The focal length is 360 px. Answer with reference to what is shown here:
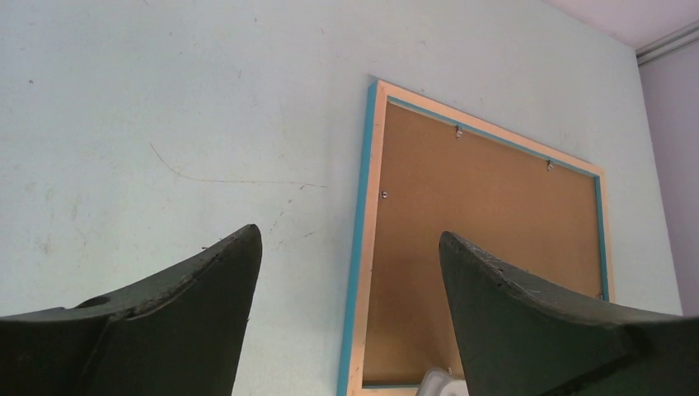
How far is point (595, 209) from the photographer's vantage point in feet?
1.850

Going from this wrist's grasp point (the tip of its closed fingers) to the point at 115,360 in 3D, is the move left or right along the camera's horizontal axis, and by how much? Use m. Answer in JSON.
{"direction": "left", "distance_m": 0.040}

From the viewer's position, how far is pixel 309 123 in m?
0.374

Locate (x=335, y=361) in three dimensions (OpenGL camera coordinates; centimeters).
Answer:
(-1.6, -15.6, -33.9)

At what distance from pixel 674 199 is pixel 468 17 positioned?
22.68 inches

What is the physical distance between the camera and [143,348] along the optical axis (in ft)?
0.230

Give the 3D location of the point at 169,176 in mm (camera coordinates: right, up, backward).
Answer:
(-158, 19, -305)

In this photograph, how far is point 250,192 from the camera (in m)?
0.334

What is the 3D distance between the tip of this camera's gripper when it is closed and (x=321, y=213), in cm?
21.5

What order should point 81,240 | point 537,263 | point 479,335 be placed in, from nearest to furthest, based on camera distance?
point 479,335 → point 81,240 → point 537,263

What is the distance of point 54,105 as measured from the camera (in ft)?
0.912

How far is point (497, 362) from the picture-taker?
0.294 ft

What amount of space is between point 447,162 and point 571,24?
1.502 ft

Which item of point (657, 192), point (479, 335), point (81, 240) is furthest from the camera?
point (657, 192)

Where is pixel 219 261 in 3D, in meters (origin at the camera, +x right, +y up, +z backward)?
(-0.041, -0.019, -0.109)

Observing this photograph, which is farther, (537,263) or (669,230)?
(669,230)

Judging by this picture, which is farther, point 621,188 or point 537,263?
point 621,188

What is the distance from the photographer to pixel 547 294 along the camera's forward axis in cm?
8.1

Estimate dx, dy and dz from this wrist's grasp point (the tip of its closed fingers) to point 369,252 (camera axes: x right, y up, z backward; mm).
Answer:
(20, -36, -216)

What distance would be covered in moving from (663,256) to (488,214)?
450 millimetres

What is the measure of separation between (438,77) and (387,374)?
0.367m

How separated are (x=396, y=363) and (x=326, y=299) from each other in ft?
0.324

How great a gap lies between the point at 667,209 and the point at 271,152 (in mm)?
806

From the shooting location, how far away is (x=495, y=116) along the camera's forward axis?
1.662 ft

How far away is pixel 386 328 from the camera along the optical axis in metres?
0.360

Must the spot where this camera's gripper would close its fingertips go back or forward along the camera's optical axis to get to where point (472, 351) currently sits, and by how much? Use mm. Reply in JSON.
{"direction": "back", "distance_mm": 41}

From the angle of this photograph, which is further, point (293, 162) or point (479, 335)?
point (293, 162)
